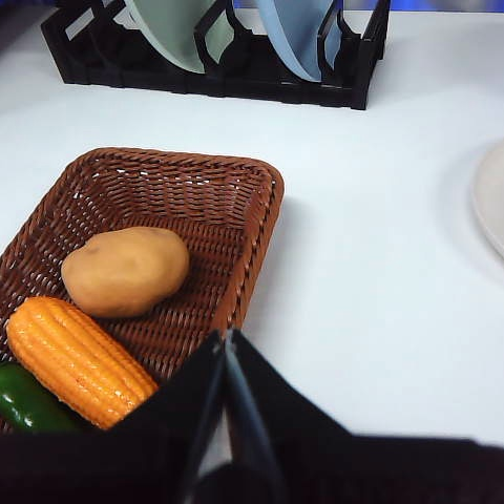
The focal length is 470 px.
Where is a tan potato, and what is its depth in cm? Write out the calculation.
Position in the image: (125, 270)
Edge pixels: (65, 284), (188, 261)
Span in the image = √((188 − 65)² + (284 − 261)²) = 125 px
True span ≈ 8.8 cm
Distance from the camera = focal length × true span ÷ span in the image = 470 × 8.8 ÷ 125 = 33.1 cm
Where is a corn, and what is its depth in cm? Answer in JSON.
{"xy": [74, 357], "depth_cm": 30.1}
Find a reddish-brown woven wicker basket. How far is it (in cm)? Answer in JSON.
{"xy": [221, 202], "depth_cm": 41.2}
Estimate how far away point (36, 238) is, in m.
0.378
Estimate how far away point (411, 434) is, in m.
0.304
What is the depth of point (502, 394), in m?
0.312
